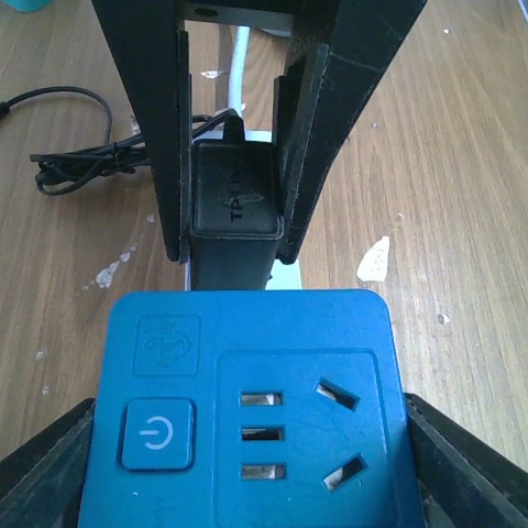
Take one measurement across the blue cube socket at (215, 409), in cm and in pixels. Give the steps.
True size ≈ 5.8 cm
Edge pixels: (96, 409), (404, 409)
Size in pixels = 404 − 96 = 308 px
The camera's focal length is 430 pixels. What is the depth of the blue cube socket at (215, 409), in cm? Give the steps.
Depth = focal length × true size ÷ size in pixels = 430 × 5.8 ÷ 308 = 8.1 cm
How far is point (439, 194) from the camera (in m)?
0.227
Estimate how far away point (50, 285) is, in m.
0.190
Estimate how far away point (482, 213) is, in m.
0.223
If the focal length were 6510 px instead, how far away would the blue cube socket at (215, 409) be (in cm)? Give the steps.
Depth = focal length × true size ÷ size in pixels = 6510 × 5.8 ÷ 308 = 122.6 cm
